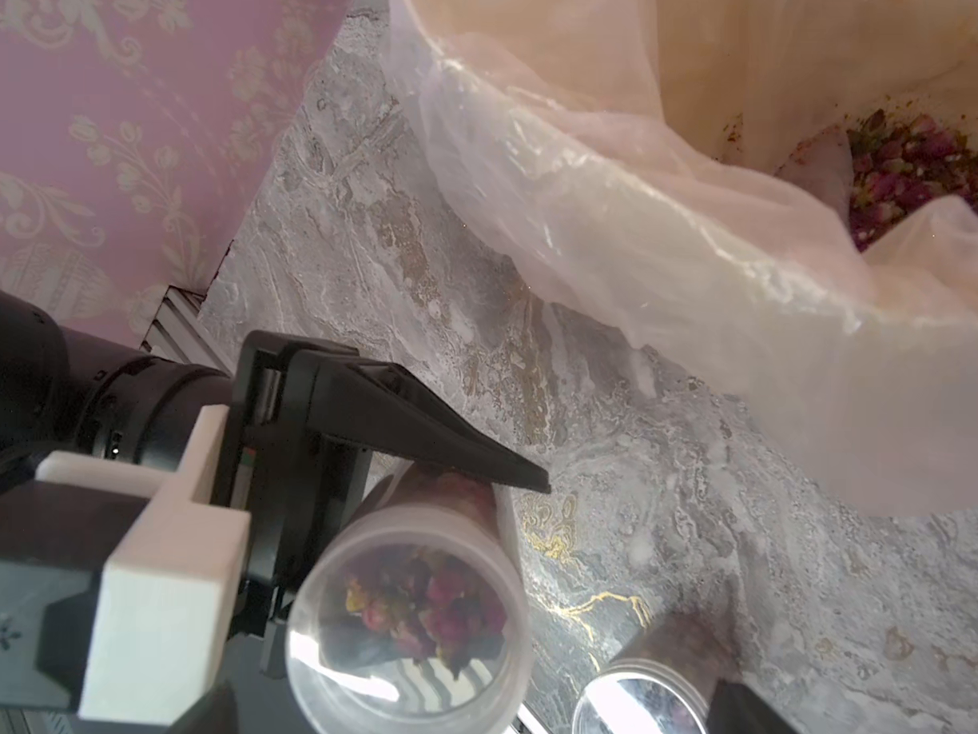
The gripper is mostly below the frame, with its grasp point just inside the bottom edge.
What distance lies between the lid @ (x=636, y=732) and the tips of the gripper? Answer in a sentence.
The lid @ (x=636, y=732) sits 0.185 meters from the gripper's fingertips.

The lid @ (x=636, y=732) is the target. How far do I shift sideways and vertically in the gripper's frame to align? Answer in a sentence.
The alignment correction needed for the lid @ (x=636, y=732) in the tool frame is 0.074 meters right and 0.141 meters down.

